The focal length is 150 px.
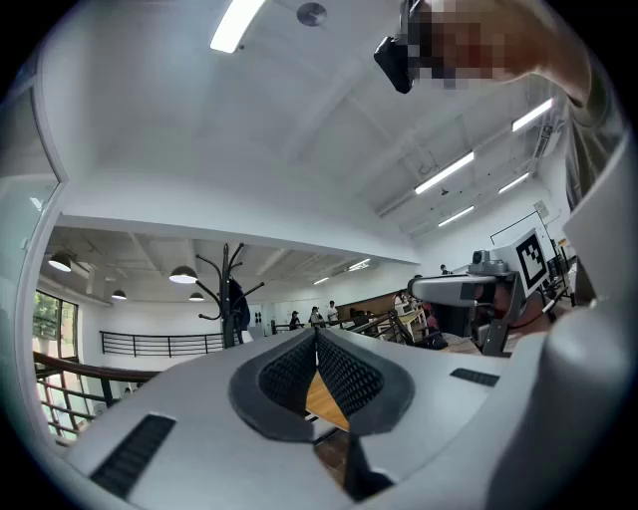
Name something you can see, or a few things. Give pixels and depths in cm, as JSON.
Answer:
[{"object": "rack", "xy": [226, 289], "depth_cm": 66.8}]

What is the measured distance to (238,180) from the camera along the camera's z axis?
155.9cm

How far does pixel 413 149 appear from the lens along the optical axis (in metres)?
2.212

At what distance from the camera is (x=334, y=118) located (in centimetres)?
172.5

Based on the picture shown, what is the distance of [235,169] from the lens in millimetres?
1585

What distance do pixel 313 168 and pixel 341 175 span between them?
0.599 metres

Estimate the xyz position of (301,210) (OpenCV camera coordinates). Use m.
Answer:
(-0.213, -0.621, 2.010)

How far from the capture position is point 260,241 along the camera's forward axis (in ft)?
5.124

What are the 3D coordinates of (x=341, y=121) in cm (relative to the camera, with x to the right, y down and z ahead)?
(36.0, -200.3, 177.7)

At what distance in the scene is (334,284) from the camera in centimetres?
638.1

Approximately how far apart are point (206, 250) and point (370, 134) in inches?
180.58

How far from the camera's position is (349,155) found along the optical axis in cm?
236.7

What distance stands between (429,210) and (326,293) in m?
4.870

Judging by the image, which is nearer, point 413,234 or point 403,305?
point 403,305

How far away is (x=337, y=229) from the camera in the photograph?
235.0 centimetres

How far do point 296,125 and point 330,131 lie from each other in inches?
20.99

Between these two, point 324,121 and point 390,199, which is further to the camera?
point 390,199

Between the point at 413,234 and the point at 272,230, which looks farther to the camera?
the point at 413,234
